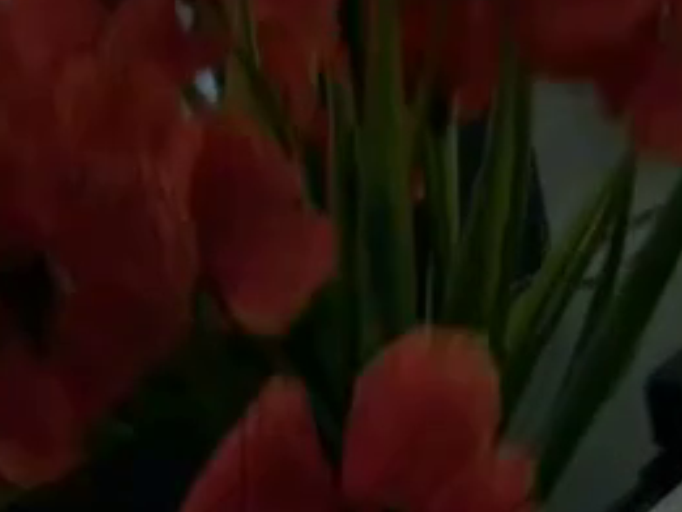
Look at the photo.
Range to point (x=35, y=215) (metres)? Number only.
0.090
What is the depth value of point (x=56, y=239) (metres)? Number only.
0.090
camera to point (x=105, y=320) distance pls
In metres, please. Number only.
0.091
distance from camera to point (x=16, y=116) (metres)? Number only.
0.090
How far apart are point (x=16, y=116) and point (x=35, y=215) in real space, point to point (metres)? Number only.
0.010
